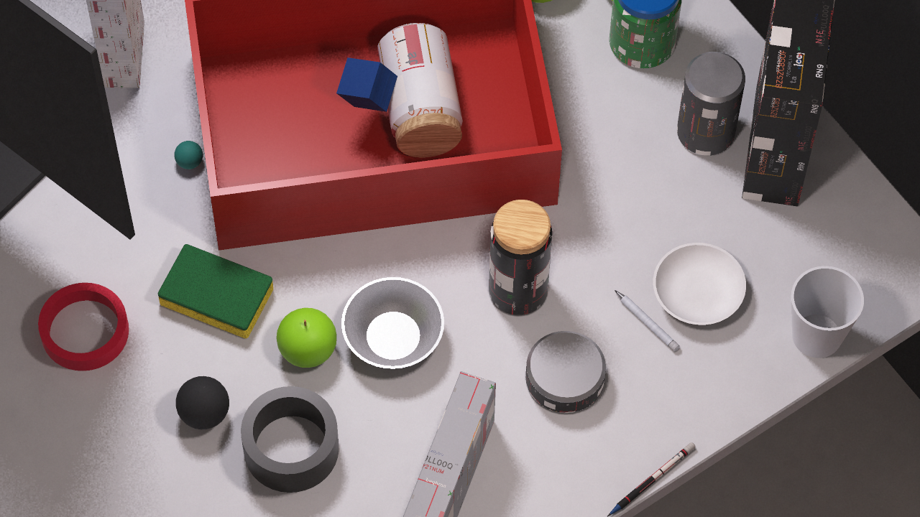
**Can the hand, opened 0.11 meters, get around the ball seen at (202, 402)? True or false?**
true

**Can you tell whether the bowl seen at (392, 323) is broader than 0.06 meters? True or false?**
true

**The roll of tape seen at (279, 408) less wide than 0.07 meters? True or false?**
false

